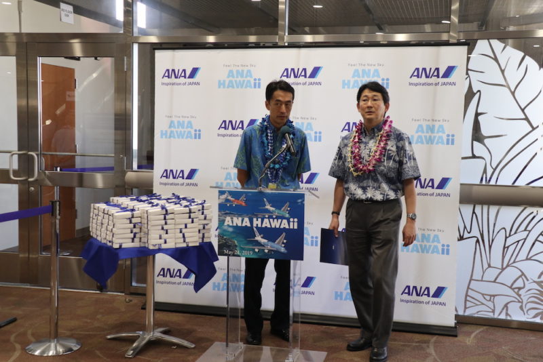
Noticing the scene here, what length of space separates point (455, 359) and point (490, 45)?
2.36 metres

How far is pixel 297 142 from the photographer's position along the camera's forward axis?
3.72m

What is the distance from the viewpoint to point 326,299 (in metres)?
4.34

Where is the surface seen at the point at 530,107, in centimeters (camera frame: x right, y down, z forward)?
(200, -57, 424)

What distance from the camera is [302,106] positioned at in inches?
170

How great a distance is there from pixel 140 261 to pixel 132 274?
13 centimetres

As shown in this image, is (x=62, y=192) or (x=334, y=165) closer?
(x=334, y=165)

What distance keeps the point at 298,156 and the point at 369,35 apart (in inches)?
52.4

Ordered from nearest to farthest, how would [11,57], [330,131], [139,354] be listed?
1. [139,354]
2. [330,131]
3. [11,57]

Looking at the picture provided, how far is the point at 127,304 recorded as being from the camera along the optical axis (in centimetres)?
471

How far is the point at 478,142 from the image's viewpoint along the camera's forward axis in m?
4.34

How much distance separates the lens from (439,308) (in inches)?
164

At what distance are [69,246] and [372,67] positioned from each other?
10.7 ft

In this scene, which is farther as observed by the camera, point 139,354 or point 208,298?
point 208,298

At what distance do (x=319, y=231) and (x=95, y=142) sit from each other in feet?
7.41

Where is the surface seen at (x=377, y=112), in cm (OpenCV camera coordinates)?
(68, -44, 354)

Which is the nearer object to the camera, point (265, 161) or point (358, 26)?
point (265, 161)

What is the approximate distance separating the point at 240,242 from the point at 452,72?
81.9 inches

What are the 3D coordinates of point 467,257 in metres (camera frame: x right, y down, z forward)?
(1.57, 0.61, 4.41)

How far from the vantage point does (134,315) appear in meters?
4.42

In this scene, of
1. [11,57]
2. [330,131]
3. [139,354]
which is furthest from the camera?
[11,57]

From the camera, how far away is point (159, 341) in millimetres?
3861

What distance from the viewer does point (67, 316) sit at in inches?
172
